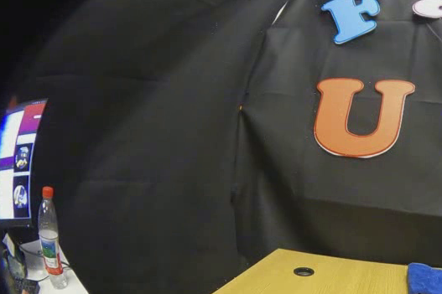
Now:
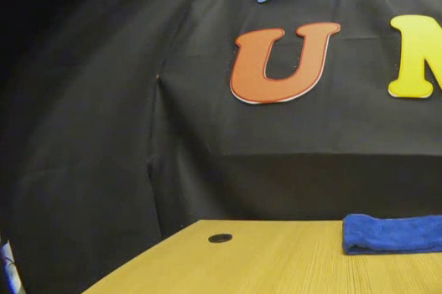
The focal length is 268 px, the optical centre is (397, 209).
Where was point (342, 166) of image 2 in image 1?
[411, 221]
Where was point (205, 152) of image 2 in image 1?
[287, 191]
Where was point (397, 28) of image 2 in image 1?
out of view
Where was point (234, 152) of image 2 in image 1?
[316, 196]
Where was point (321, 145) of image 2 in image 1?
[395, 202]
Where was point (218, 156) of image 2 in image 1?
[300, 197]
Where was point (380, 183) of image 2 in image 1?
[440, 238]
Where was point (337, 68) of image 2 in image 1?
[412, 131]
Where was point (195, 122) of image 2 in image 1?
[279, 162]
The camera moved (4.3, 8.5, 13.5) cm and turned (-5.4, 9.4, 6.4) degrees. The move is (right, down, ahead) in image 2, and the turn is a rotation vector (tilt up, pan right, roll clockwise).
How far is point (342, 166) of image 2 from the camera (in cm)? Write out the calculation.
Same point in image 1: (411, 221)
Lens distortion: too large to triangulate
Estimated depth: about 60.3 cm
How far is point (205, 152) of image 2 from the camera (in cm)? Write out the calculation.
Same point in image 1: (287, 191)
Lens distortion: too large to triangulate
Estimated depth: about 56.6 cm
